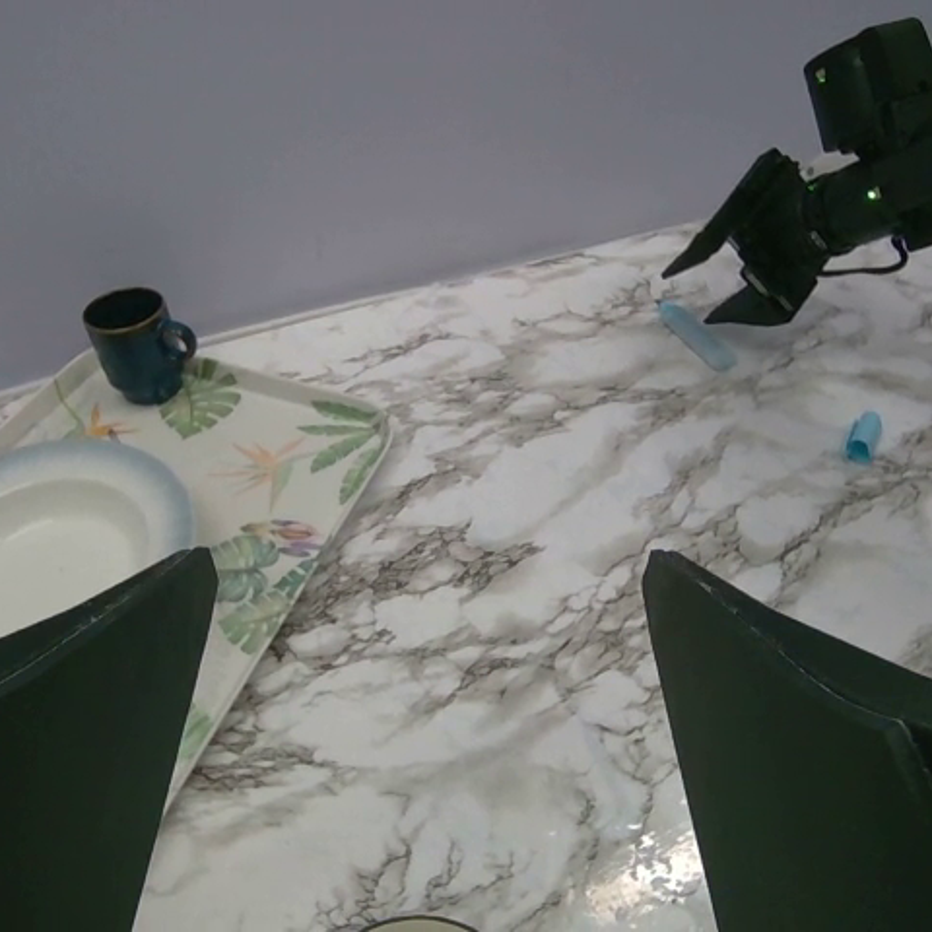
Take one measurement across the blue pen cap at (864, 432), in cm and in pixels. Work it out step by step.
Physical size ≈ 4.1 cm
Endpoints: (855, 463), (871, 413)
Size in pixels = √((871 - 855)² + (463 - 413)²) = 52 px
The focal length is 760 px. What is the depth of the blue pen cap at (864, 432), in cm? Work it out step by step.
Depth = focal length · physical size / size in pixels = 760 · 4.1 / 52 = 59.9 cm
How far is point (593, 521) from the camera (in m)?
0.56
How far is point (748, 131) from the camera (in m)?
0.78
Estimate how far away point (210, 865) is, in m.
0.41
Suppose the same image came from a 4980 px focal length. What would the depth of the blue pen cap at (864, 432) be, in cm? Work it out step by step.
Depth = focal length · physical size / size in pixels = 4980 · 4.1 / 52 = 392.7 cm
